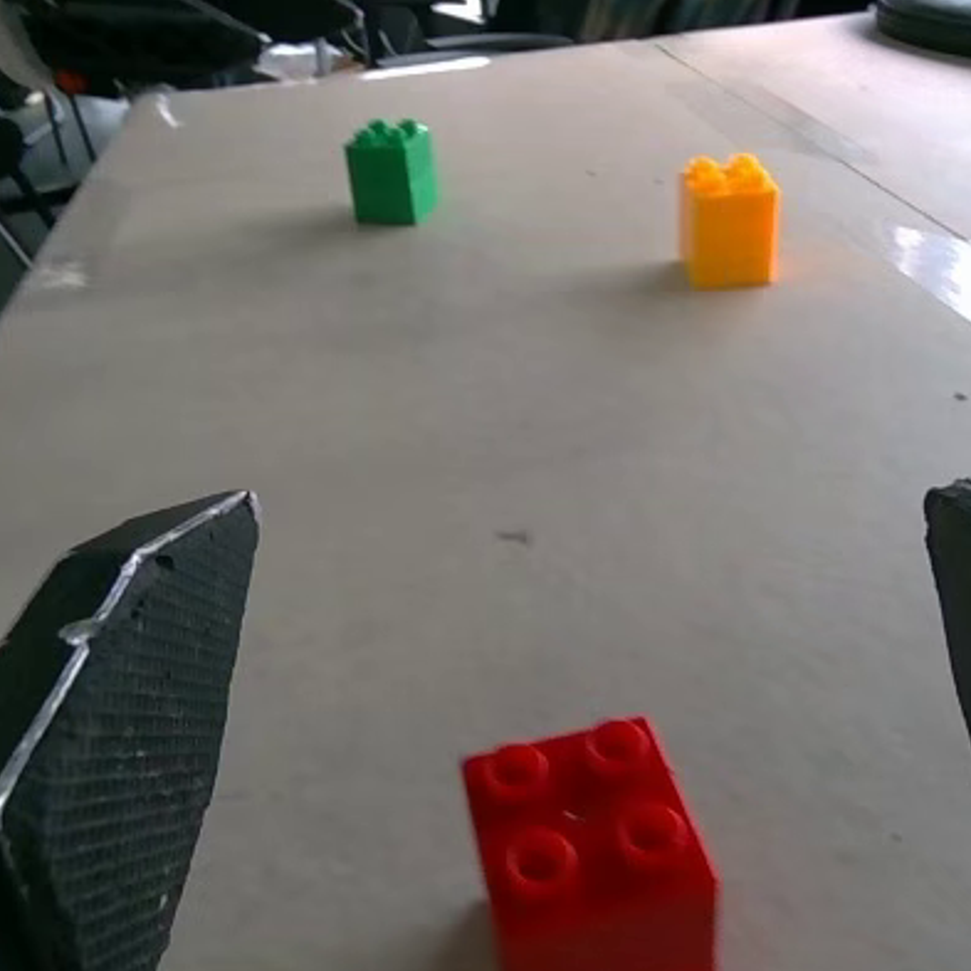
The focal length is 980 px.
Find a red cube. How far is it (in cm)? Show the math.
Pixel: (591, 856)
Endpoints: (487, 894), (705, 852)
Size in pixels = sqrt((705 - 487)^2 + (894 - 852)^2) = 222 px
Real size: about 3.0 cm
Distance = focal length * real size / size in pixels = 980 * 3.0 / 222 = 13.2 cm
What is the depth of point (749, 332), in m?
0.328
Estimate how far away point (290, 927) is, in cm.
16.5
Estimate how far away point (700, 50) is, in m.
0.708
